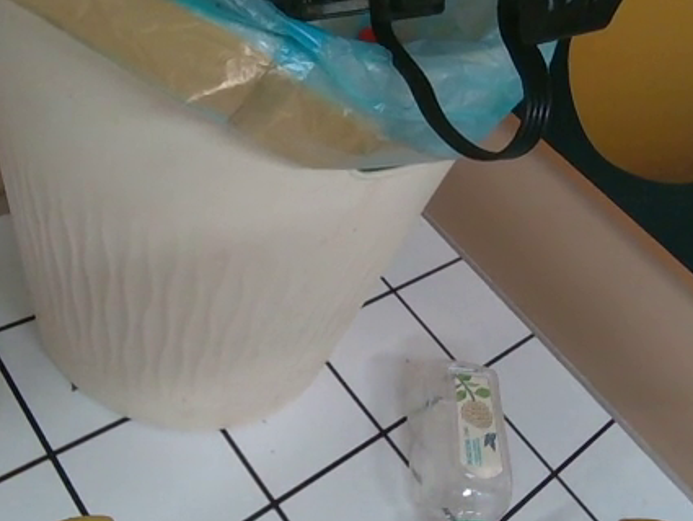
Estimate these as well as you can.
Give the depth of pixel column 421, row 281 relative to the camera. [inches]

23.0 in

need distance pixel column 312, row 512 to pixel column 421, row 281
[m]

0.243 m

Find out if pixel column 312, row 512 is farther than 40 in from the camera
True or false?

false

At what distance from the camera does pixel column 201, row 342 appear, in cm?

34.3 cm

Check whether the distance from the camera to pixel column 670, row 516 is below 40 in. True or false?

true

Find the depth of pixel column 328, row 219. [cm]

27.9 cm

